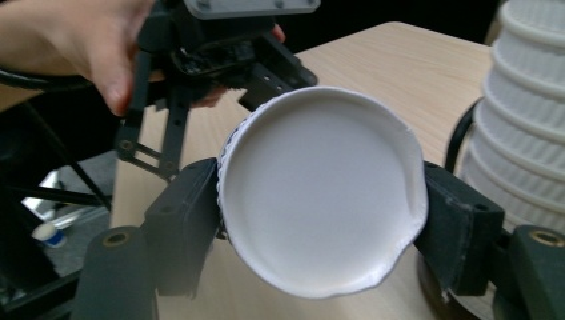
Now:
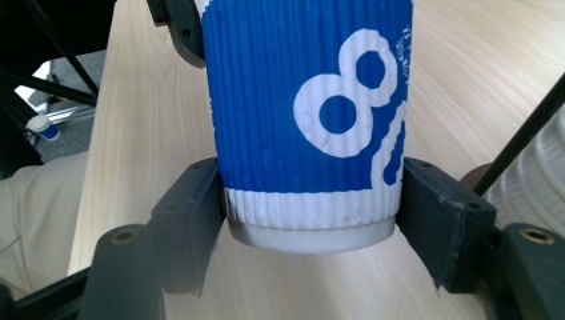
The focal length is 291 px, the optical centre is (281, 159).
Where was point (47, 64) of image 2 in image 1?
[53, 173]
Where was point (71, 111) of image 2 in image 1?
[76, 214]
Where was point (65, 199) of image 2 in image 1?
hidden
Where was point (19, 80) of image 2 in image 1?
[25, 192]
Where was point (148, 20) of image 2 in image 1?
[149, 132]
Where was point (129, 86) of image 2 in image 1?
[138, 192]
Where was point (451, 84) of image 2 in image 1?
hidden
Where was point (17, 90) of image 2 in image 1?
[24, 201]
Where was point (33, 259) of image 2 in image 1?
out of view
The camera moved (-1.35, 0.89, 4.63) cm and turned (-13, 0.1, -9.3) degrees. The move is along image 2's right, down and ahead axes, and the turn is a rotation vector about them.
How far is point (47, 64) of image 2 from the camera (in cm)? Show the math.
Same point in image 1: (53, 173)
Lens distortion: small
Corrected for the turn = (53, 173) rotated by (13, -0.1, 9.3) degrees = (52, 68)
Shift in x = 52 - 47 = 5 px, too small to triangulate
Depth ≈ 150.4 cm
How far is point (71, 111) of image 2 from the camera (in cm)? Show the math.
Same point in image 1: (76, 214)
Lens distortion: small
Corrected for the turn = (76, 214) rotated by (13, -0.1, 9.3) degrees = (75, 114)
Shift in x = 75 - 71 = 4 px, too small to triangulate
Depth ≈ 129.7 cm
